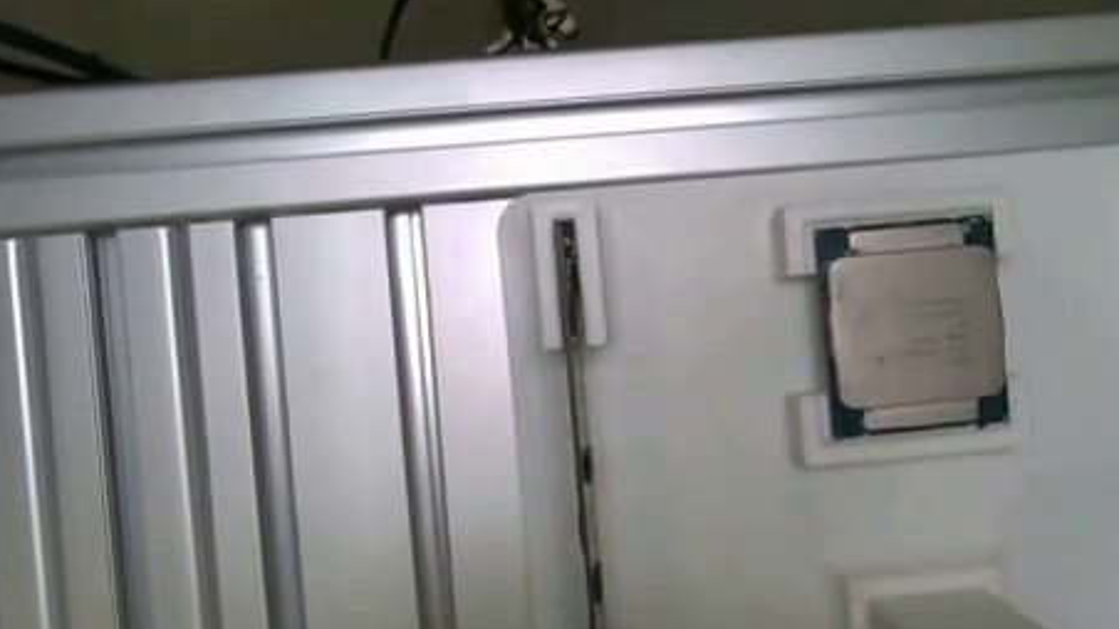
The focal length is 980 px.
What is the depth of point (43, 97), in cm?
25.4
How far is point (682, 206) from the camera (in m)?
0.25
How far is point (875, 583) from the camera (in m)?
0.25
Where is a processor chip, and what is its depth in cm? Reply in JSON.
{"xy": [914, 318], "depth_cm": 23.8}
